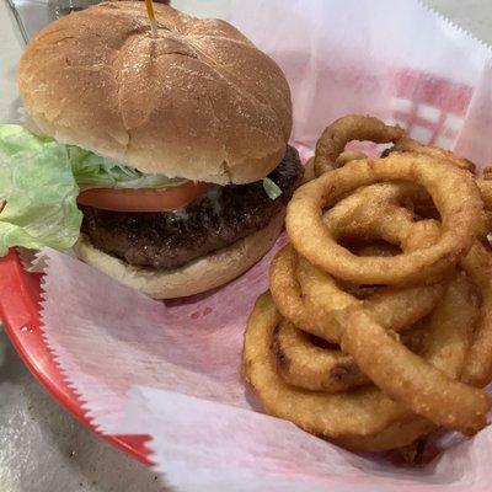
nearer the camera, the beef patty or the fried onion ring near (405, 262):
The fried onion ring.
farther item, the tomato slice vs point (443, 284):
The tomato slice.
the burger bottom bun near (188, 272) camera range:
0.476 m.
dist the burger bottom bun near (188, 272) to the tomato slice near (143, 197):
0.041 m.
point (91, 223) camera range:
0.479 m.
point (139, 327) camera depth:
0.465 m.
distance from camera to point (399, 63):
0.521 m.
